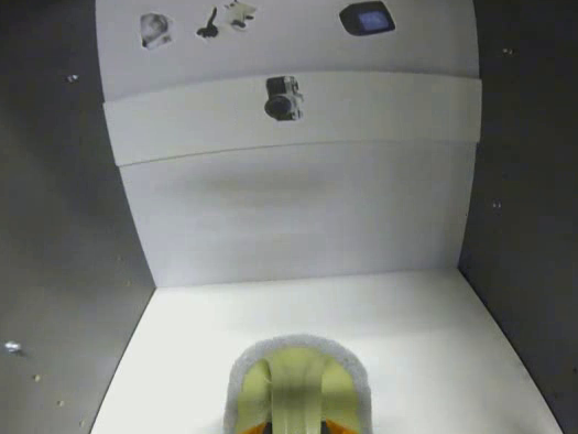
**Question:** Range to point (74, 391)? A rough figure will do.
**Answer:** 20 centimeters.

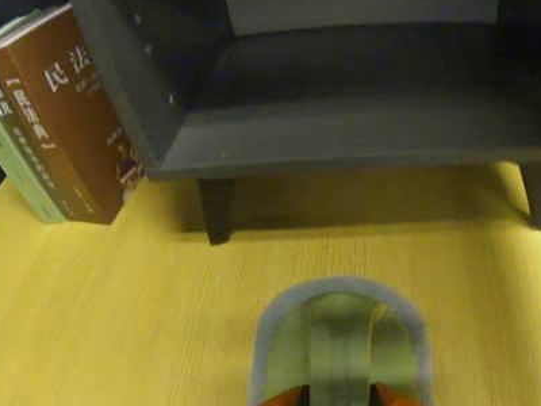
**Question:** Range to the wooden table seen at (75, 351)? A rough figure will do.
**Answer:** 36 centimeters.

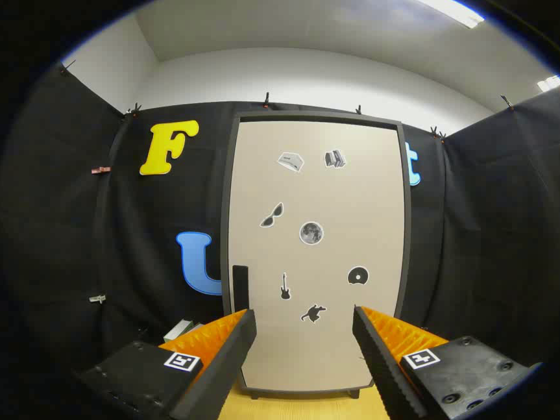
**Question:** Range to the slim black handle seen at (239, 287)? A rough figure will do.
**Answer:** 39 centimeters.

